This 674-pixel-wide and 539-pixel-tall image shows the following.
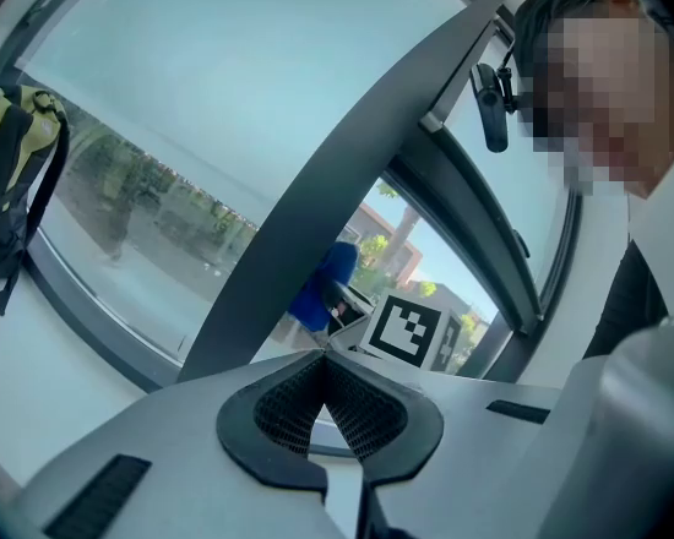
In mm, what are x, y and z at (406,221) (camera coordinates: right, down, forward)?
(154, -106, 395)

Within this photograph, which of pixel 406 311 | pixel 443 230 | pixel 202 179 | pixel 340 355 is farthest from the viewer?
pixel 443 230

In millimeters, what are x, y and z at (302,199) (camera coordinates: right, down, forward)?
(-36, -75, 186)

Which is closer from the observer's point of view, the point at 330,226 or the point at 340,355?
the point at 340,355

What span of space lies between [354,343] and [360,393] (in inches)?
4.41

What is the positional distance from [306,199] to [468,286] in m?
0.56

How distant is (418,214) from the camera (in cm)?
39.3

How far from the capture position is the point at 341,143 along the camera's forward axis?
0.596ft

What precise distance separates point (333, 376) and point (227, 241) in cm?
28.5

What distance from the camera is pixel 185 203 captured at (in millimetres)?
246

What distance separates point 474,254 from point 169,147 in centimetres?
67.4

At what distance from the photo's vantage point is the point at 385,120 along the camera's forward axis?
0.19m

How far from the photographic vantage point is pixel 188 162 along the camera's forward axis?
0.22 metres

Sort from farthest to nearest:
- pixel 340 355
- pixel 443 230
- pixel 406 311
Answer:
pixel 443 230, pixel 406 311, pixel 340 355

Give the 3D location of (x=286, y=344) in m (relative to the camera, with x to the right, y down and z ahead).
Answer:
(-0.109, 0.167, 0.382)

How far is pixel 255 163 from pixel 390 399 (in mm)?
319

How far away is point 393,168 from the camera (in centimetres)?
31.0

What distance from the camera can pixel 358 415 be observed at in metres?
0.08

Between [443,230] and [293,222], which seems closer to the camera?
[293,222]

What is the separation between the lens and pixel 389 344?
16.3cm

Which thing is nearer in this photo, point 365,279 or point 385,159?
point 385,159

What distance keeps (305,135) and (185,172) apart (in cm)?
20.8

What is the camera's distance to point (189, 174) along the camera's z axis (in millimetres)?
228
